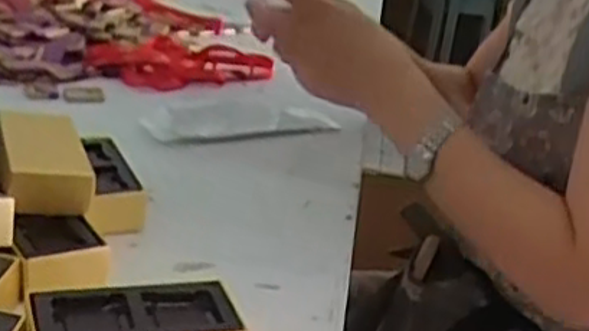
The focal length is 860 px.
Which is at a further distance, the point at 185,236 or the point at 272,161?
the point at 272,161

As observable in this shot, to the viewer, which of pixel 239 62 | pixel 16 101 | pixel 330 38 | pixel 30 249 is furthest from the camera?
pixel 239 62

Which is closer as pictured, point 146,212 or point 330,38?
point 146,212

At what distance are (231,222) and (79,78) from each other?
1.205 feet

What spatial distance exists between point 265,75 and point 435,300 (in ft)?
1.202

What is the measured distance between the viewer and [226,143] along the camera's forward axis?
0.816 metres

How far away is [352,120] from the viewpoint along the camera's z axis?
2.797 ft

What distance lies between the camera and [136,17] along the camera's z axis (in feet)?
3.854

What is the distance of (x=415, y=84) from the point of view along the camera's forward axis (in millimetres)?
754

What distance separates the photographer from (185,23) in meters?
1.223

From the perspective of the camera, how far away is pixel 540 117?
0.679 m

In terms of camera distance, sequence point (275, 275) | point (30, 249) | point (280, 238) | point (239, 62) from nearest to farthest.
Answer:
point (30, 249) → point (275, 275) → point (280, 238) → point (239, 62)

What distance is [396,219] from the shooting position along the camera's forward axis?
919 mm

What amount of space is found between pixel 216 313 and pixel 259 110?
46.4 cm

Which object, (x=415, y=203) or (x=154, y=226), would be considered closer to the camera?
(x=154, y=226)

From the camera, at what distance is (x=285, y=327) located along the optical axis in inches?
21.07

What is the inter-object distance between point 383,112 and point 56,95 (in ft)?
1.113

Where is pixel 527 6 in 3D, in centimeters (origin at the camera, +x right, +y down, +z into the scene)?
(20.3, -13.8, 77.2)

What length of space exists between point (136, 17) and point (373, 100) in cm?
50.8

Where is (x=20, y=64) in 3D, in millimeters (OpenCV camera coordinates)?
(-300, -112, 930)

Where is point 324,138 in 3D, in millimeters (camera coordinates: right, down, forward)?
(31, -27, 890)

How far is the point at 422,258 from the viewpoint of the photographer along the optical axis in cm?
81.4

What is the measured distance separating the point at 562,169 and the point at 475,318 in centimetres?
15.8
